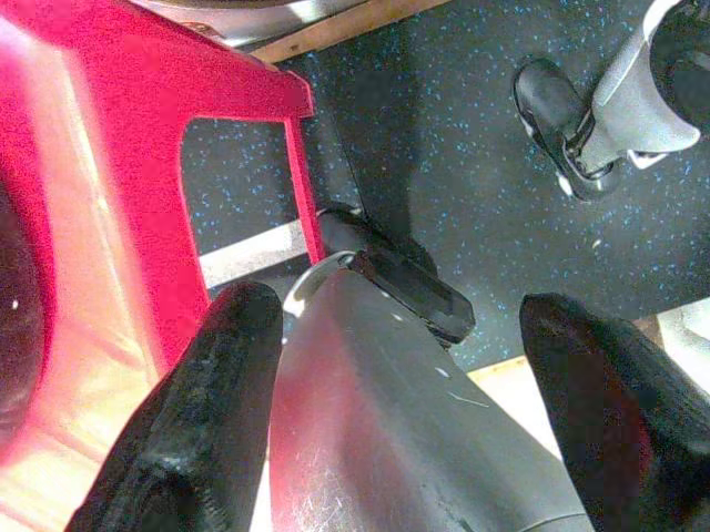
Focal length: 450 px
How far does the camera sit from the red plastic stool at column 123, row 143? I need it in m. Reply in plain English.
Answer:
Depth: 0.186 metres.
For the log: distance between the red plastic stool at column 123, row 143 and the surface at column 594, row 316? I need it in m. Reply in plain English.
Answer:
Best guess: 0.185 metres.
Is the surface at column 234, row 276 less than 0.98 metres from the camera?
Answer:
Yes
